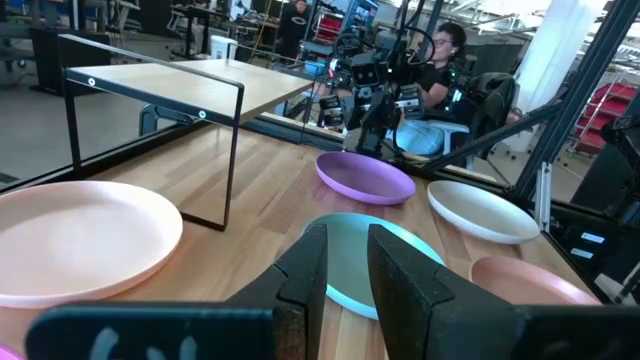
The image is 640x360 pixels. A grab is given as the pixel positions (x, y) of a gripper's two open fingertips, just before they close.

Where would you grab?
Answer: [[341, 327], [357, 295]]

